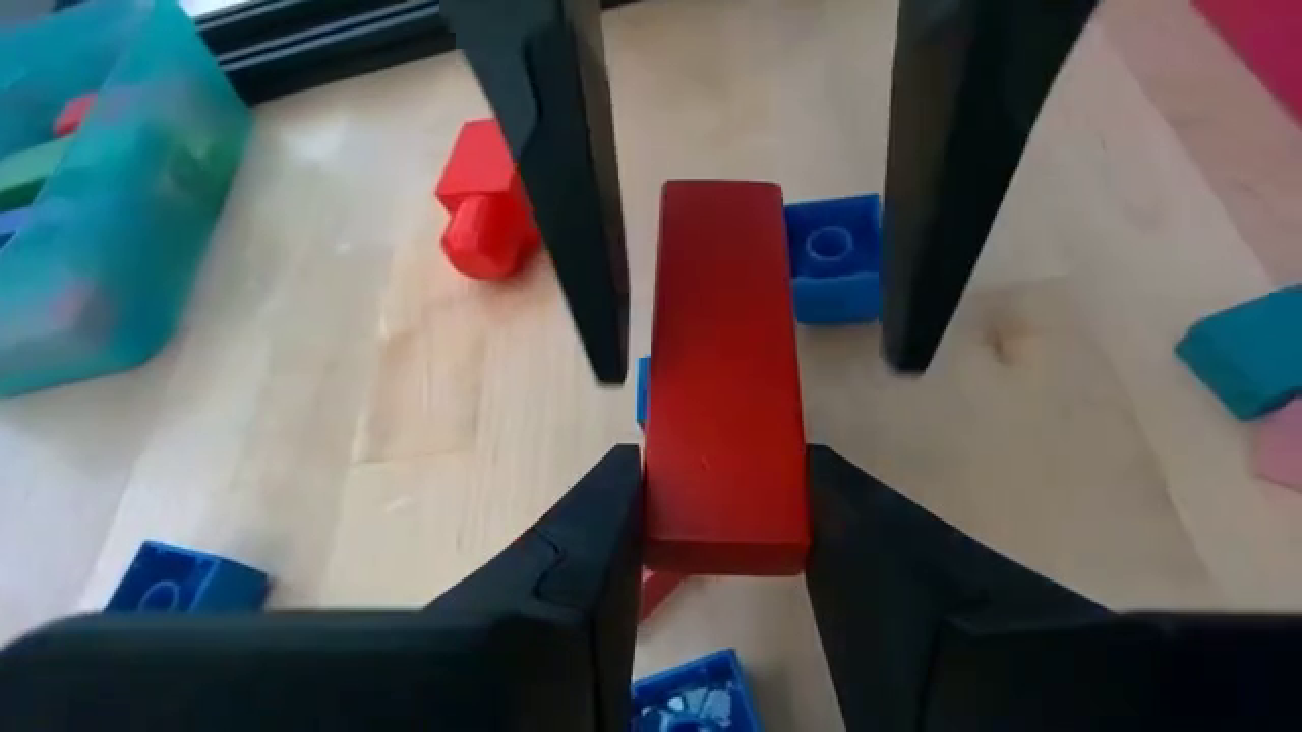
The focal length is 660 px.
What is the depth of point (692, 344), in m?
0.107
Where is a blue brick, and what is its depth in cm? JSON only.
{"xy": [178, 580], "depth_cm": 19.1}
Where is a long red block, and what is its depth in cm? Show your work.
Pixel: (725, 430)
Edge pixels: (650, 376), (799, 379)
Apparent size = sqrt((799 - 650)**2 + (379 - 376)**2) = 149 px
Real size ~ 2.3 cm
Depth = focal length * real size / apparent size = 660 * 2.3 / 149 = 10.2 cm
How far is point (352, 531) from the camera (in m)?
0.208
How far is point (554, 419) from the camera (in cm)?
21.1
